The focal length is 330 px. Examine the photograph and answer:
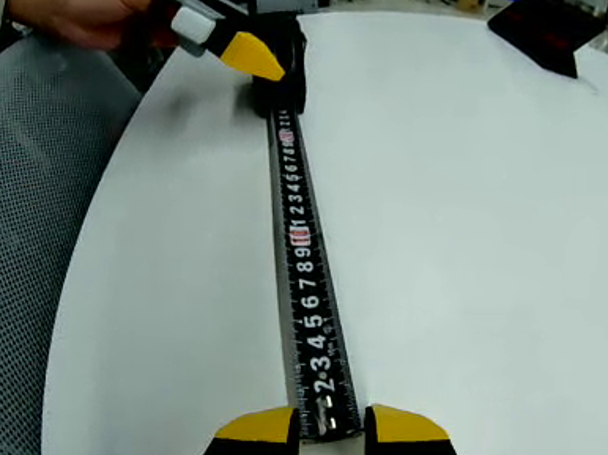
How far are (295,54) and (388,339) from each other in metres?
0.231

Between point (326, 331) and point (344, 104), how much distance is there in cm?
21.2

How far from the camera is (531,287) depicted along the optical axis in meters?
0.155

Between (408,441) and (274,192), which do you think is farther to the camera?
(274,192)

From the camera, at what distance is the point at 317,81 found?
12.64 inches

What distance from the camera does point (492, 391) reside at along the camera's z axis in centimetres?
12.5

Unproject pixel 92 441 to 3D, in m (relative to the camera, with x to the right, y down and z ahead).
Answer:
(-0.114, 0.109, 0.121)

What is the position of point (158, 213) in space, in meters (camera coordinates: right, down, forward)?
(-0.102, -0.010, 0.217)

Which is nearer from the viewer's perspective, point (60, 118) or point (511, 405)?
point (511, 405)

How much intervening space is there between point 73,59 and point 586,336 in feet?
1.689

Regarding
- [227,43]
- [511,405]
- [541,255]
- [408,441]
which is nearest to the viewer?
[408,441]

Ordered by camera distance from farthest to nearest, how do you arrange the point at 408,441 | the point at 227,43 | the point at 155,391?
1. the point at 227,43
2. the point at 155,391
3. the point at 408,441

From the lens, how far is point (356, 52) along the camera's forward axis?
1.210ft

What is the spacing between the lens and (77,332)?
16.2 cm

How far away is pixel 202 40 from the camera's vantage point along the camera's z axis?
20.1cm

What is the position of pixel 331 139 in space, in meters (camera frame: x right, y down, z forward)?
(0.021, -0.068, 0.250)

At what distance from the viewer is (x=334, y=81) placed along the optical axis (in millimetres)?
318

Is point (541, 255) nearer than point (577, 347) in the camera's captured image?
No

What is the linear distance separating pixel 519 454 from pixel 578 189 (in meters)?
0.207

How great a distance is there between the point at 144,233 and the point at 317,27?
0.431 m

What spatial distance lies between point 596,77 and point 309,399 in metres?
0.633

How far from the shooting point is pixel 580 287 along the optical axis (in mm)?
150

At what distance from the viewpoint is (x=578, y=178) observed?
0.206 metres
